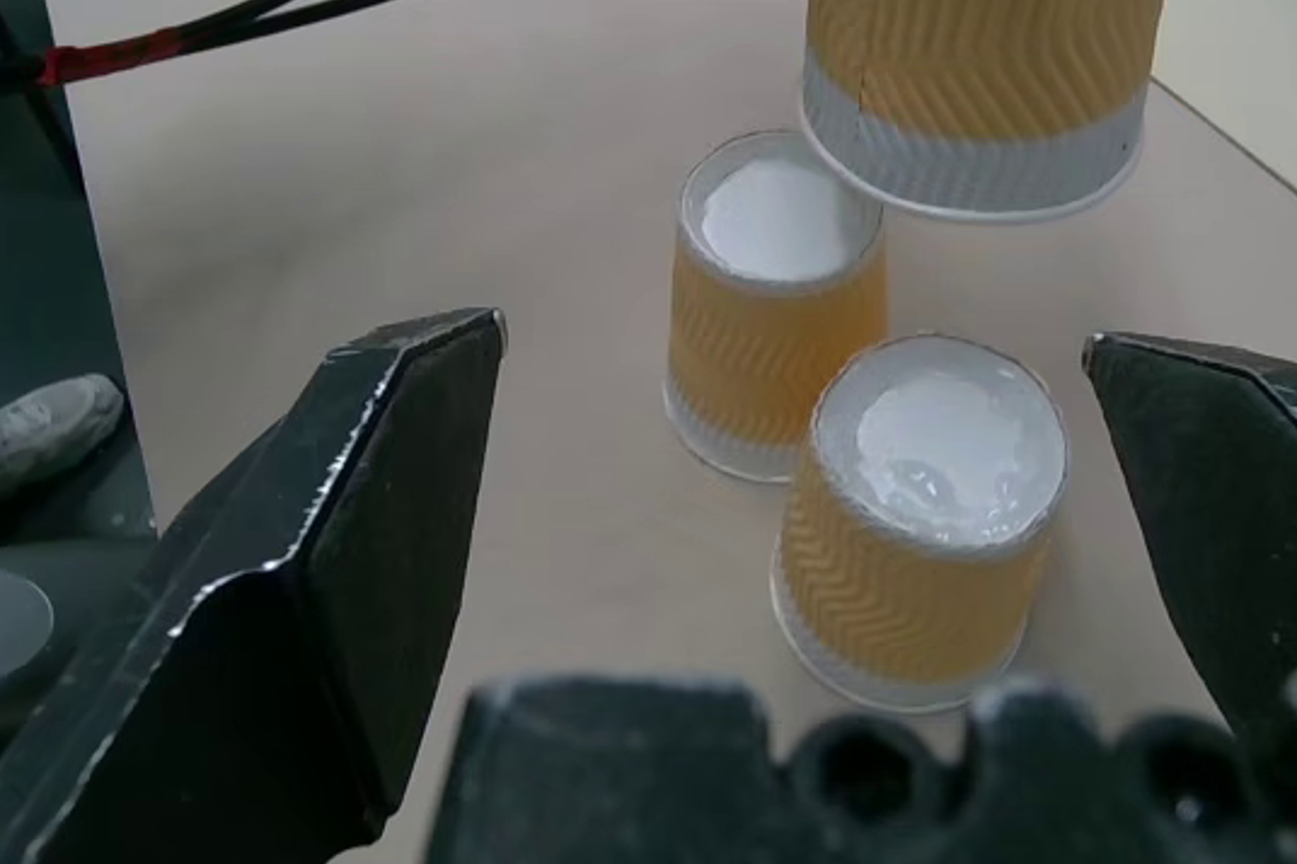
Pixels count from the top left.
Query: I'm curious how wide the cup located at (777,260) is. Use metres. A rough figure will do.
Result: It measures about 0.05 metres.
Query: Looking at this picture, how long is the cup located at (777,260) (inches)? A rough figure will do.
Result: My estimate is 4 inches.
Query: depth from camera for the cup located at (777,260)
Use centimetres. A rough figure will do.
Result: Depth: 23 centimetres.
